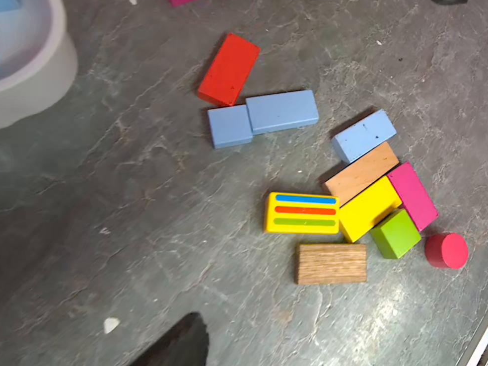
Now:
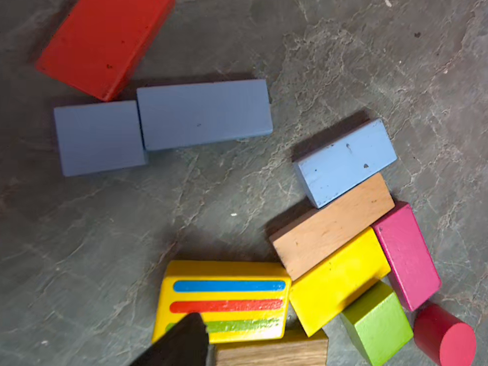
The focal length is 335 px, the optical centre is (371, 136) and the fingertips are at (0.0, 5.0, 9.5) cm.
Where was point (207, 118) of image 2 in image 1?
[282, 112]
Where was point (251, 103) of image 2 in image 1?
[305, 102]
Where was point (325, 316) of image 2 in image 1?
[362, 229]
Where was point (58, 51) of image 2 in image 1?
[208, 82]
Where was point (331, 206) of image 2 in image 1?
[358, 161]
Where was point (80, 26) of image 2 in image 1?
[217, 69]
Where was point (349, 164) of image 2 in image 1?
[366, 135]
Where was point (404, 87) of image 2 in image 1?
[396, 92]
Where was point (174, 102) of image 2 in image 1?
[265, 104]
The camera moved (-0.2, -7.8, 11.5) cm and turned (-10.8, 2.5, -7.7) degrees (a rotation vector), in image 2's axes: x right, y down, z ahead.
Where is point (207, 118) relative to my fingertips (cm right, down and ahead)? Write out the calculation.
Match in image 1: (282, 112)
Lens distortion: small
With the camera's turn undone = (282, 112) rotated by (10.8, -2.5, 7.7) degrees = (271, 33)
Disparity in y = 33 − 118 = -85 px
Pixels from centre = 33 − 136 = -103 px
Depth = (focal length × move down − pixels from centre × move ahead) ÷ disparity = (335 × (-7.8) − (-103) × 11.5) ÷ (-85) = (-2613 − (-1184.5)) ÷ (-85) = -1428.5 ÷ (-85) = 16.8 cm
Right of the camera = (x − centre x) × depth ÷ focal length = (207 − 371) × 16.8 ÷ 335 = -8.2 cm
Down from the camera = (y − centre y) × depth ÷ focal length = (118 − 136) × 16.8 ÷ 335 = -0.9 cm
From the fingertips = (right, down, depth) − fingertips = (-8.2, -0.9, 16.8) − (0.0, 5.0, 9.5) = (-8.2, -5.9, 7.3) cm
Would closing now pinch that exact spot? no
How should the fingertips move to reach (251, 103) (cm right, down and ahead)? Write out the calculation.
Match in image 1: (305, 102)
Lens distortion: small
With the camera's turn undone = (305, 102) rotated by (10.8, -2.5, 7.7) degrees = (296, 26)
Disparity in y = 26 − 103 = -77 px
Pixels from centre = 26 − 136 = -110 px
Depth = (focal length × move down − pixels from centre × move ahead) ÷ disparity = (335 × (-7.8) − (-110) × 11.5) ÷ (-77) = (-2613 − (-1265)) ÷ (-77) = -1348 ÷ (-77) = 17.5 cm
Right of the camera = (x − centre x) × depth ÷ focal length = (251 − 371) × 17.5 ÷ 335 = -6.3 cm
Down from the camera = (y − centre y) × depth ÷ focal length = (103 − 136) × 17.5 ÷ 335 = -1.7 cm
From the fingertips = (right, down, depth) − fingertips = (-6.3, -1.7, 17.5) − (0.0, 5.0, 9.5) = (-6.3, -6.7, 8.0) cm
Would closing now pinch that exact spot? no
